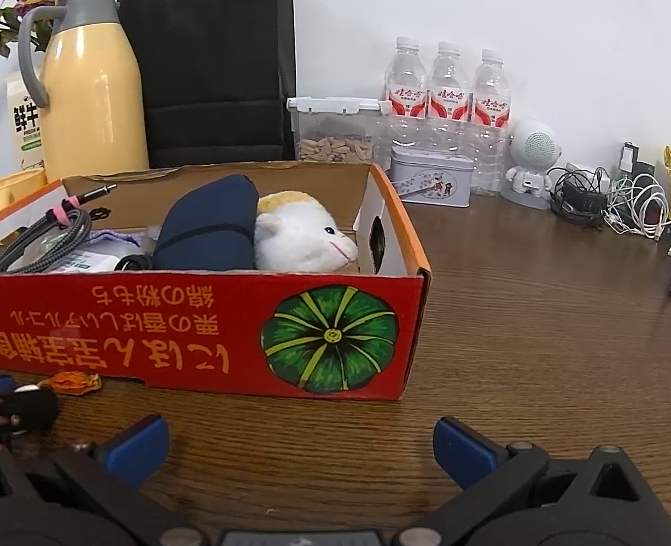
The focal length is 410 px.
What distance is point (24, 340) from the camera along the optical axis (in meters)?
0.174

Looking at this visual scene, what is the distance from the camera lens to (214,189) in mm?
258

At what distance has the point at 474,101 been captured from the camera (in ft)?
1.737

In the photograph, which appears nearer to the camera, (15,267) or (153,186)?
(15,267)

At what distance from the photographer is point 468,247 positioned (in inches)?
15.37

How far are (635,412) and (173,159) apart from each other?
0.589 metres

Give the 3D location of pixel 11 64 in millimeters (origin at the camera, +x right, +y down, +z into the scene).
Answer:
(-619, -447, 536)

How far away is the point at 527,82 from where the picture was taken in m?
0.542

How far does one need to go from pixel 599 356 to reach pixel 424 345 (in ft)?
0.426

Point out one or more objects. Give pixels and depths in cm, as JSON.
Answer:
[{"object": "tin", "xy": [431, 180], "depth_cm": 49.7}]

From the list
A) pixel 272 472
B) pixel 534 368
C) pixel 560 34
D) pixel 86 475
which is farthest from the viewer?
pixel 560 34

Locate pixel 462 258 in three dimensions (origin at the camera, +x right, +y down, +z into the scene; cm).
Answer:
(11.6, -1.5, 36.1)

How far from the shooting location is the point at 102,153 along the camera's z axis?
1.331 feet

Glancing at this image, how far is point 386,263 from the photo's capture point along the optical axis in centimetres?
23.2

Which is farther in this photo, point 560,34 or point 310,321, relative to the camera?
point 560,34

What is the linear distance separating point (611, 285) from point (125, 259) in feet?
1.371

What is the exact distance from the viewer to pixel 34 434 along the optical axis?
0.493 ft

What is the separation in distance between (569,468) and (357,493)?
9.4 cm
